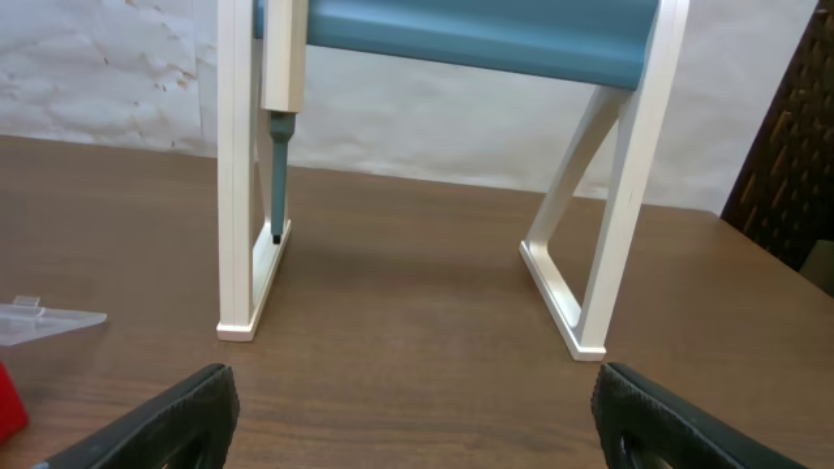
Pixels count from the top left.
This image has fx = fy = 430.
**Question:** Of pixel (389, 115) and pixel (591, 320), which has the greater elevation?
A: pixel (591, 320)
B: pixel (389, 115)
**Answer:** B

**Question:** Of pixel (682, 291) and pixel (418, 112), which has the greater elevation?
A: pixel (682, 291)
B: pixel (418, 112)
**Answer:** B

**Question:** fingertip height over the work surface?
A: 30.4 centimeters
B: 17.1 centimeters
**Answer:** B

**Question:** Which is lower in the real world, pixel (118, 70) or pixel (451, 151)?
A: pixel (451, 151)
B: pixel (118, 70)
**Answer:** A

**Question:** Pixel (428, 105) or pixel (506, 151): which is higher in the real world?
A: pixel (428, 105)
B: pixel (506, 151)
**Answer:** A

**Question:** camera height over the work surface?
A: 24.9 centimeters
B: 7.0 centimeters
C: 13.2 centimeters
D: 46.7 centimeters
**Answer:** A

